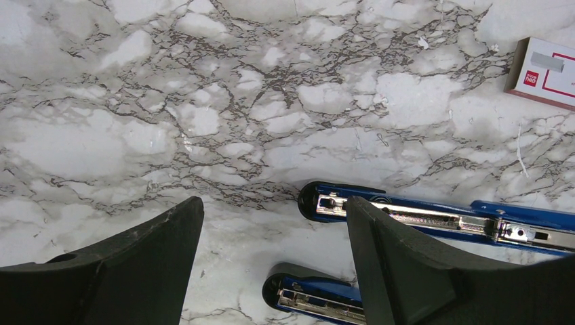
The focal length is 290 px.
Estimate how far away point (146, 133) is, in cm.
21.5
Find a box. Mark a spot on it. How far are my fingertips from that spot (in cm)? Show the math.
Where the fingertips would meet: at (275, 203), depth ~ 14.9 cm
Box: at (542, 74), depth ~ 21.1 cm
Ahead = object depth - fingertip depth = 21.1 - 14.9 = 6.2 cm
Right of the fingertips ~ 19.1 cm
Down from the fingertips ~ -8.6 cm
Straight-line distance = sqrt(ahead**2 + right**2 + down**2) = sqrt(6.2**2 + 19.1**2 + (-8.6)**2) = 21.8 cm
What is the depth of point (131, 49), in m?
0.209
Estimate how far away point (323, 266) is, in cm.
23.0
